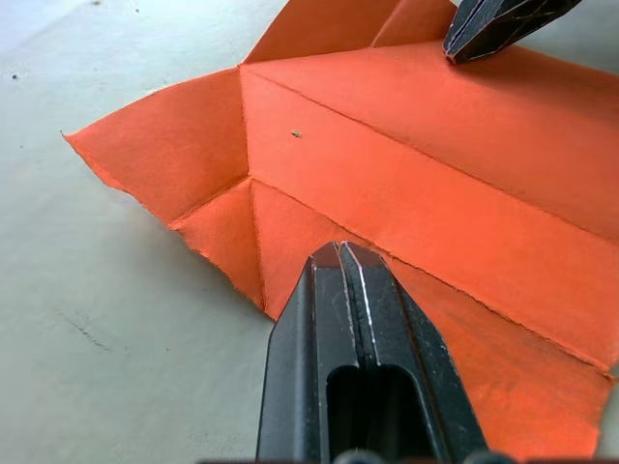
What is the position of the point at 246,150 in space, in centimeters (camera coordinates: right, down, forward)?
(-2.0, -2.6, 12.2)

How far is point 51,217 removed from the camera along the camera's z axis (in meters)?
0.110

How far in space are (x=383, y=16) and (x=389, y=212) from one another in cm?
8.7

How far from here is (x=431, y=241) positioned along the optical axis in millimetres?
108

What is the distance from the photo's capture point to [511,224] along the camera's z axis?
0.360 ft

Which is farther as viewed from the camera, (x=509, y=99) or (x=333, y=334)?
(x=509, y=99)

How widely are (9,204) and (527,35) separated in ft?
0.614

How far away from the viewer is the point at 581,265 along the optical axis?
10.1 centimetres

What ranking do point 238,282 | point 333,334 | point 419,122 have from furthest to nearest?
point 419,122 → point 238,282 → point 333,334

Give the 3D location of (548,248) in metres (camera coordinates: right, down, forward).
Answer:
(0.066, 0.005, 0.104)

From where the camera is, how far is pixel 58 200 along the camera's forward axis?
113 millimetres

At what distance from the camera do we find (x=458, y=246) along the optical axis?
0.106 m

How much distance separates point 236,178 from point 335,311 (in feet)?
0.216

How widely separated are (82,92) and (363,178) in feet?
0.370

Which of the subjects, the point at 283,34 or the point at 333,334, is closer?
the point at 333,334

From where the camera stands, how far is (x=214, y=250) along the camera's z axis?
10.0 cm

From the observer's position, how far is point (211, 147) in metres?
0.116

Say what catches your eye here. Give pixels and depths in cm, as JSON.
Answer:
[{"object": "paper", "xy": [435, 174], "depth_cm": 12.0}]
